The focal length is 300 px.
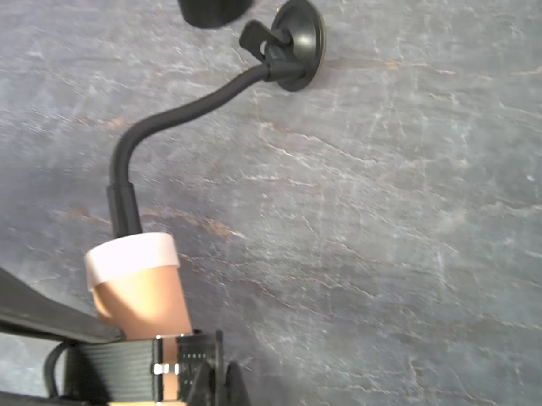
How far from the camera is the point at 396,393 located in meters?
0.190

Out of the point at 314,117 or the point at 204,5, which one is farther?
the point at 204,5

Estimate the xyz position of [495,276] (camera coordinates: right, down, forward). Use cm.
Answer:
(14.0, 4.5, 22.0)

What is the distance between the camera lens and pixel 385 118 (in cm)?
27.9

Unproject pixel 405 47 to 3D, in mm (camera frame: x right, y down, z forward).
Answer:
(121, -135, 313)

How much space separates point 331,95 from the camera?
0.960 feet

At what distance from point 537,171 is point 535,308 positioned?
0.310ft

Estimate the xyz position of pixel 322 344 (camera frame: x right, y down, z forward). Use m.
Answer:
(0.032, 0.087, 0.201)

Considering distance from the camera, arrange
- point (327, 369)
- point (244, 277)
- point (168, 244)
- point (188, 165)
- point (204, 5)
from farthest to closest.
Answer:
point (204, 5)
point (188, 165)
point (244, 277)
point (327, 369)
point (168, 244)

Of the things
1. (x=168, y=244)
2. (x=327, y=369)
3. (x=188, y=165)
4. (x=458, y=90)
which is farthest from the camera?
(x=458, y=90)

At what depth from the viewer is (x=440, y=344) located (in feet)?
0.664

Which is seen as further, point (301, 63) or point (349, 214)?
point (301, 63)

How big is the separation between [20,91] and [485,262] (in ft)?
1.652

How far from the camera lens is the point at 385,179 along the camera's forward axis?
253 mm

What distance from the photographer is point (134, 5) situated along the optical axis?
38.9 centimetres

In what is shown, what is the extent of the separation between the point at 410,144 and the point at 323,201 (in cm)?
8.3

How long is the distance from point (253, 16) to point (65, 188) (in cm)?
27.5

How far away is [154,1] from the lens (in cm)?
38.8

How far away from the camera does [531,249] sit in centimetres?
22.7

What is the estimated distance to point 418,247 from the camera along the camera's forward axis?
22.9 centimetres

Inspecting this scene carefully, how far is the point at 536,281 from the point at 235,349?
0.633 ft

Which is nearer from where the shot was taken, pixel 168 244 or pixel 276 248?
pixel 168 244

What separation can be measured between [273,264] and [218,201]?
0.069m
